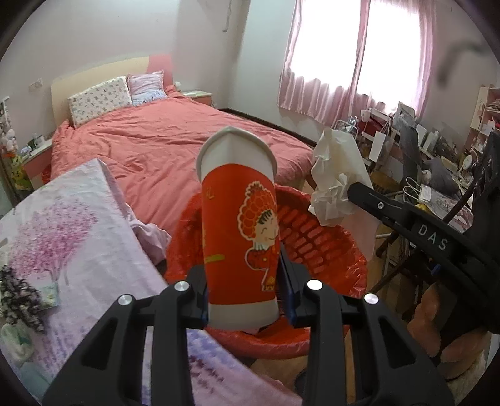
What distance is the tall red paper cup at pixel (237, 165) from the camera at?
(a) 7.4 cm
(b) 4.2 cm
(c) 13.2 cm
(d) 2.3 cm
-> a
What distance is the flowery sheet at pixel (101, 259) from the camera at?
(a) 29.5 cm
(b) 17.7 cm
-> b
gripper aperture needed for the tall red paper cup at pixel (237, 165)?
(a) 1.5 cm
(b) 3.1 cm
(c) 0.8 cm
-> b
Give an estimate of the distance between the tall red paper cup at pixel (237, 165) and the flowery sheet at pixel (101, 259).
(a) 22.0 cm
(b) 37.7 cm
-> a
